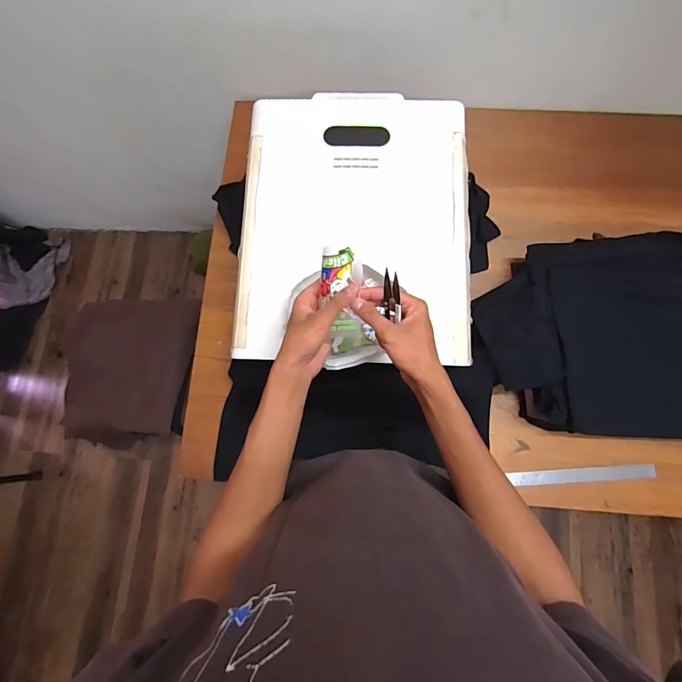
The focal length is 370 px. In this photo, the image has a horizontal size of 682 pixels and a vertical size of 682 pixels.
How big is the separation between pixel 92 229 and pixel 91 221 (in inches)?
1.59

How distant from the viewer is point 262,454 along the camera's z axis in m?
0.417

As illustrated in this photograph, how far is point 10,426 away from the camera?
156.8 centimetres

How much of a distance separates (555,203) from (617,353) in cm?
35.7

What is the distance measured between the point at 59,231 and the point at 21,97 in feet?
1.806

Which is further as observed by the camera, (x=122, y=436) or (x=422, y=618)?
(x=122, y=436)

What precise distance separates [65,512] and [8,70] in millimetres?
1748

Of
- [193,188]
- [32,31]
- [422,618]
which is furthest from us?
[193,188]

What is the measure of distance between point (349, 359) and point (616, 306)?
54.4cm

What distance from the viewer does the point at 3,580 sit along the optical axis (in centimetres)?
138.2

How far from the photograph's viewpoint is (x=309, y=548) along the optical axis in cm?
28.8

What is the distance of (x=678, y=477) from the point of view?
71.9 cm

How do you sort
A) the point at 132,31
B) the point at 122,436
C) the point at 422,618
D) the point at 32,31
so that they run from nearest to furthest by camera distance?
the point at 422,618, the point at 122,436, the point at 32,31, the point at 132,31

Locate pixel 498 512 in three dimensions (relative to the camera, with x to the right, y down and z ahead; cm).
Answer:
(16.7, 18.3, 39.1)

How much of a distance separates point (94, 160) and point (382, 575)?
2.140 m

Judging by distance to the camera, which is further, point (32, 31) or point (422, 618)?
point (32, 31)

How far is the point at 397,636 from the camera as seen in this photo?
214 millimetres

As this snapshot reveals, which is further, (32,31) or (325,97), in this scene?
(32,31)

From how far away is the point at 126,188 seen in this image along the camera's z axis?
72.35 inches

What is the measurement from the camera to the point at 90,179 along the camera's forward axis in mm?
1751

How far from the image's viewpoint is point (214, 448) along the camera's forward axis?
742mm

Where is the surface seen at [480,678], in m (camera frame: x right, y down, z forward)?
(0.072, 0.175, 0.190)

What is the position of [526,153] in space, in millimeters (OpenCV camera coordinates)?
(436, -441, 862)
